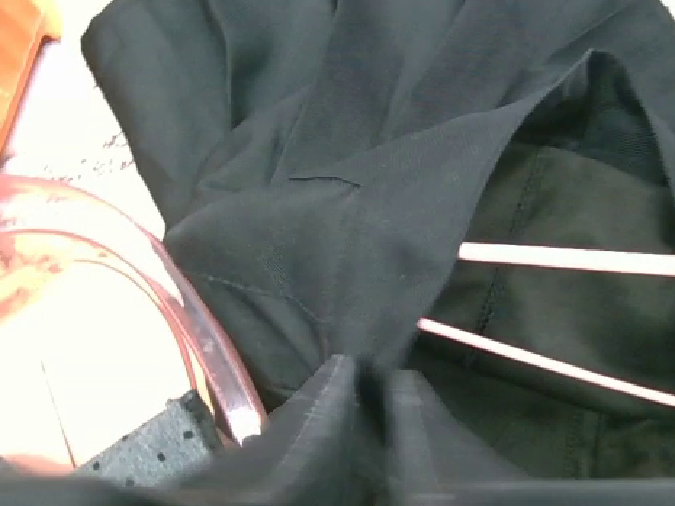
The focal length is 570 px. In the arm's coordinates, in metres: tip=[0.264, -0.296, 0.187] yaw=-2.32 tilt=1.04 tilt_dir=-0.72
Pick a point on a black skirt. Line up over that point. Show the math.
Black skirt: pixel (360, 176)
Where the gripper would land: (368, 385)
Gap right in the picture ≈ -0.002 m
Gap up in the picture ≈ 0.057 m
Picture right, in the arm's axes = (cos(yaw), sin(yaw)) = (cos(-2.32), sin(-2.32)) = (-0.681, -0.732)
Picture up, in the arm's axes = (-sin(yaw), cos(yaw)) = (0.732, -0.681)
Move = gap right * picture right + gap up * picture up = -0.002 * (-0.681, -0.732) + 0.057 * (0.732, -0.681) = (0.043, -0.037) m
Target = tip + move = (0.264, -0.296) + (0.043, -0.037) = (0.307, -0.333) m
Distance to move = sqrt(0.043^2 + (-0.037)^2) = 0.057 m
Lined up to begin with (within 0.02 m)? 0.057 >= 0.02, so no
